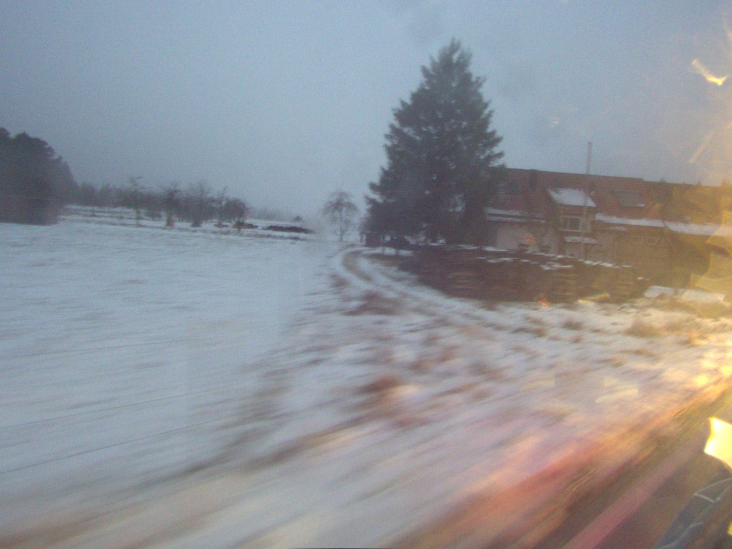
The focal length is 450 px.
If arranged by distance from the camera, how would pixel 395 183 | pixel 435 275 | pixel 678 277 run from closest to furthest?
1. pixel 435 275
2. pixel 678 277
3. pixel 395 183

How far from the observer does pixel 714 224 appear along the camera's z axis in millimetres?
38893

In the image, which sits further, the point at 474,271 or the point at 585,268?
the point at 585,268

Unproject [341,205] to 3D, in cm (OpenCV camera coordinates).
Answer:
(-340, -907, 6173)

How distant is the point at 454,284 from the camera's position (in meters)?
17.9

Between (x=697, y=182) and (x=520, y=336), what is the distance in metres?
41.9

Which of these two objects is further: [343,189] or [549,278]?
[343,189]

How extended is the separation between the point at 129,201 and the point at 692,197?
63938mm

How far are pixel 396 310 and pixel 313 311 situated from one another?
2124mm

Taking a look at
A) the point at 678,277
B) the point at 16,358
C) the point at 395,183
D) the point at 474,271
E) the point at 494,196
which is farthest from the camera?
the point at 494,196

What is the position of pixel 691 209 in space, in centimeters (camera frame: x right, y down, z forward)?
(2761, -532, 3996)

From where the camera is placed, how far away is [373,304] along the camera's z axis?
1160 centimetres

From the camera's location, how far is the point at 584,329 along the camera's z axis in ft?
40.0

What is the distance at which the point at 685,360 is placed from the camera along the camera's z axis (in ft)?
25.6

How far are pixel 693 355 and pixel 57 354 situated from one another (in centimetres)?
1053

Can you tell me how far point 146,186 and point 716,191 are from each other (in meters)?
64.1

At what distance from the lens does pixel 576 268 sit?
2047cm

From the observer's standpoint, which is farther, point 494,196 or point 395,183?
point 494,196

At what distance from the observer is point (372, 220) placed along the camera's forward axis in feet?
128

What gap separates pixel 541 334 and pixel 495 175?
1063 inches

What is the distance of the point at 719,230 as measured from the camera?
38265 mm

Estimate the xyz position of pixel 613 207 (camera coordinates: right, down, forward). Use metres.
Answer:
(20.79, -5.50, 39.27)

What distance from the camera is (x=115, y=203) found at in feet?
194
